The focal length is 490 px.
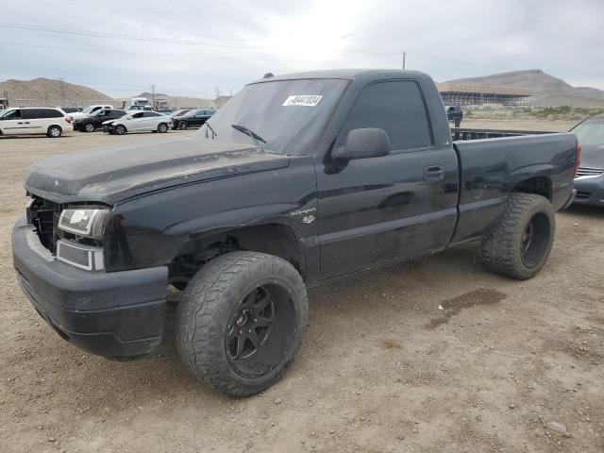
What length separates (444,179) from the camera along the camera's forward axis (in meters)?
3.75

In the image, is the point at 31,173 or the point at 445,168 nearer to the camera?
the point at 31,173

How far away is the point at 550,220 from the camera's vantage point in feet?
15.5

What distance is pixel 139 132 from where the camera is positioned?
27.3 m

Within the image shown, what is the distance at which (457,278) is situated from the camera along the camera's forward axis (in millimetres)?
4750

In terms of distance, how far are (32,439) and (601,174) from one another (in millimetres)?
7744

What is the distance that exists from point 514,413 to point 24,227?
323 centimetres

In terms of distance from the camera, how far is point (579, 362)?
10.5 feet

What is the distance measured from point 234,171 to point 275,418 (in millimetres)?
1381

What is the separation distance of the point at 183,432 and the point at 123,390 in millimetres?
602

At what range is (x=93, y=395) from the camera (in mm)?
2865

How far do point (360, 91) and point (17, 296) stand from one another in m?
3.33

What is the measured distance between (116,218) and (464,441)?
2055mm

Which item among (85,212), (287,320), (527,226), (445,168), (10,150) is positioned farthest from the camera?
(10,150)

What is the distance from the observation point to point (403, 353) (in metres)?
3.31

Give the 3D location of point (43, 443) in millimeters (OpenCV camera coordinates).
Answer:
(-1311, 1100, 2467)

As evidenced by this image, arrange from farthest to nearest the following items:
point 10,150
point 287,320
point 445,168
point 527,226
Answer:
point 10,150, point 527,226, point 445,168, point 287,320

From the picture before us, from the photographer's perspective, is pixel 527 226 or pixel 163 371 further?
pixel 527 226

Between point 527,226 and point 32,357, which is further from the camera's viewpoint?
point 527,226

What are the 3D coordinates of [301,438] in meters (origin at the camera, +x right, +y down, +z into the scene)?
(0.00, 1.09, 2.49)

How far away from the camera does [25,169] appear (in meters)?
11.7

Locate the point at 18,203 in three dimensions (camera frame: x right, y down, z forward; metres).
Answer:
(-4.59, -0.37, 7.86)

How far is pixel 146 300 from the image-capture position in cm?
241
